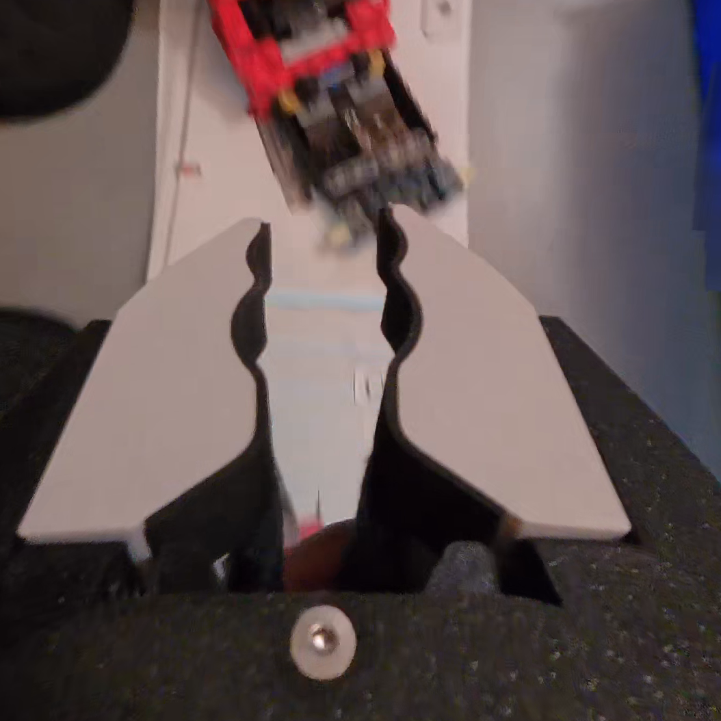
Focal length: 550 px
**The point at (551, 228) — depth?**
The camera is 234 mm from the point at (551, 228).

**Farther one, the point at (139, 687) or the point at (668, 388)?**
Farther: the point at (668, 388)

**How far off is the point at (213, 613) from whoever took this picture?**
Around 56 mm.

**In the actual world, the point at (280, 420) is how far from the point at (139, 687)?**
That's roughly 168 mm.

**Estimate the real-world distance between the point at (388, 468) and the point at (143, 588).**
Looks like 33 mm.

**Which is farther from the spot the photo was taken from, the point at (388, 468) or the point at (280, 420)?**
The point at (280, 420), by depth.

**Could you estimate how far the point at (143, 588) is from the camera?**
70 mm, roughly.

